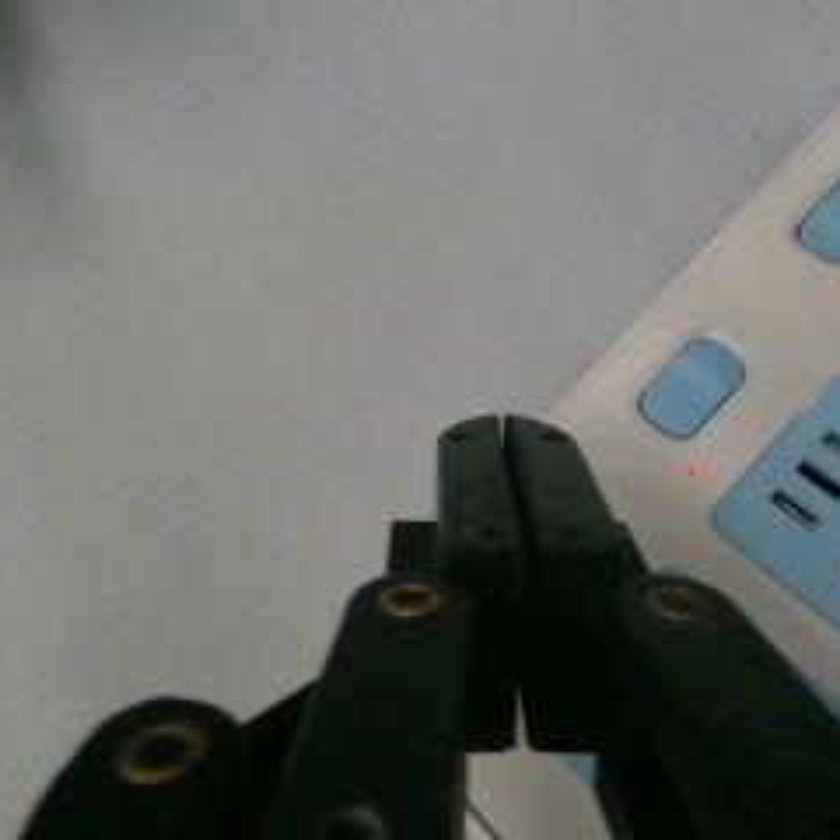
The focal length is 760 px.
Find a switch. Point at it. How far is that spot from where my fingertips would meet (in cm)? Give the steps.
Where the fingertips would meet: pixel (482, 464), depth ≈ 11.2 cm
Switch: pixel (694, 390), depth ≈ 12.9 cm
Forward = object depth - fingertip depth = 12.9 - 11.2 = 1.7 cm
Right of the fingertips ≈ 3.7 cm
Down from the fingertips ≈ -1.2 cm
Distance = sqrt(forward^2 + right^2 + down^2) = sqrt(1.7^2 + 3.7^2 + (-1.2)^2) = 4.2 cm
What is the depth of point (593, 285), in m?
0.172
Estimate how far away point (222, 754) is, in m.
0.054
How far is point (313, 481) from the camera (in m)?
0.175
